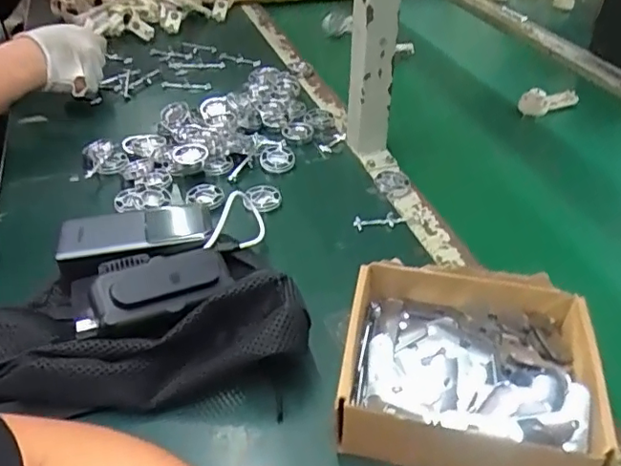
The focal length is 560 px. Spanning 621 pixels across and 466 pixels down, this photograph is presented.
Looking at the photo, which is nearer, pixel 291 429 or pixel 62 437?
pixel 62 437

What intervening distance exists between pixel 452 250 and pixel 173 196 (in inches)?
11.52

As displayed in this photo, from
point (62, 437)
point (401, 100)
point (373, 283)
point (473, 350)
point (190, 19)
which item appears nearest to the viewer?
point (62, 437)

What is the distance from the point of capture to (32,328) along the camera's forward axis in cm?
45.3

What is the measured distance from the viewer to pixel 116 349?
405mm

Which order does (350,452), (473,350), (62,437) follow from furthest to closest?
(473,350), (350,452), (62,437)

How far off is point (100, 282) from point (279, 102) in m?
0.415

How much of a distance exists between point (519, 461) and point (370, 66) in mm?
427

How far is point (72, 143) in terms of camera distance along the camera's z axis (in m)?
0.717

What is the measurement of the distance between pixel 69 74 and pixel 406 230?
43.7cm

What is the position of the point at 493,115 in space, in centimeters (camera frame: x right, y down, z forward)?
(29.7, -19.2, 91.5)

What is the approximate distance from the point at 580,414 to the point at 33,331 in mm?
408

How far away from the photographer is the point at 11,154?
71.5 centimetres

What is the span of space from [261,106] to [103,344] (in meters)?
0.417

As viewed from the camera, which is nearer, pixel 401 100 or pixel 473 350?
pixel 473 350

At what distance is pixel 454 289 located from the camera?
453 millimetres

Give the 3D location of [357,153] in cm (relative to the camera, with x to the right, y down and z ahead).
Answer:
(5.7, -9.6, 68.1)

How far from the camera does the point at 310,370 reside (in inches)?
16.48

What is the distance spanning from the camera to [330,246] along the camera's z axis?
55.3 cm

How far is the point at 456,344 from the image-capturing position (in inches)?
16.56

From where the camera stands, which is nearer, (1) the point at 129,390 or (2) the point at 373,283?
(1) the point at 129,390

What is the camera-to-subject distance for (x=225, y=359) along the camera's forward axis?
1.330 feet

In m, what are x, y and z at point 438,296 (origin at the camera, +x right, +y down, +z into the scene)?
(0.105, 0.052, 0.463)
